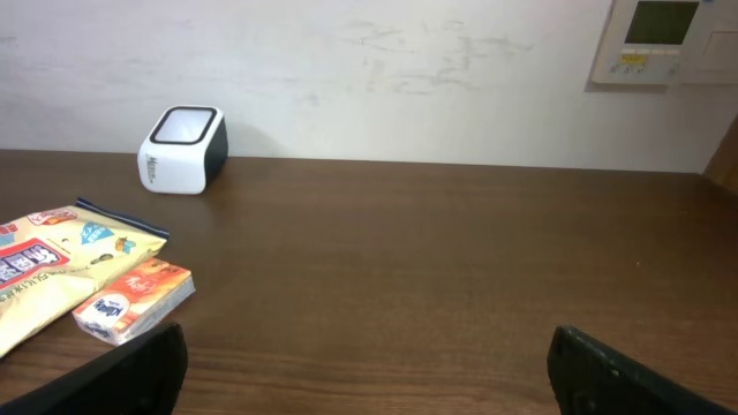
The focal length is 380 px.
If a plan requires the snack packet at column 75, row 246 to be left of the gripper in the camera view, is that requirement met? Yes.
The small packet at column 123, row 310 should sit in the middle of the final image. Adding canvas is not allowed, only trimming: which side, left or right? Right.
